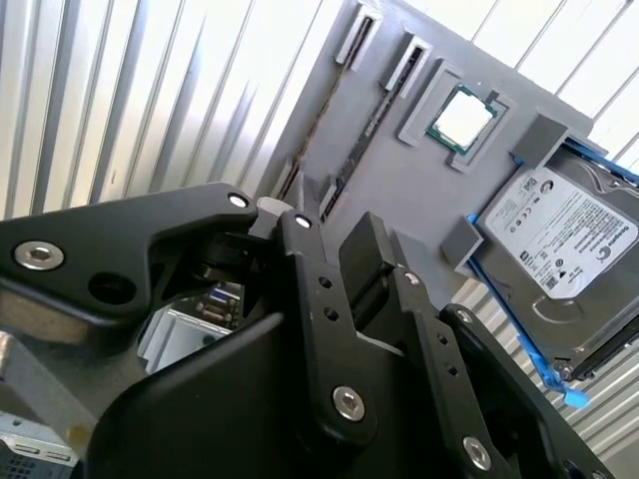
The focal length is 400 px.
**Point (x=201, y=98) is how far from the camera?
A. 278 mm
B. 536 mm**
A. 278 mm

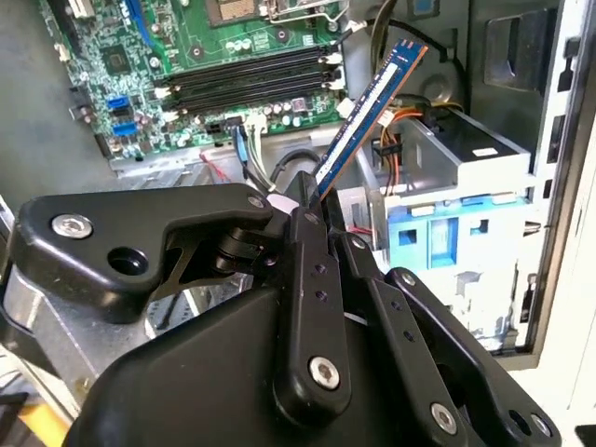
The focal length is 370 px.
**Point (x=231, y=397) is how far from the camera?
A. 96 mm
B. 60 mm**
B. 60 mm

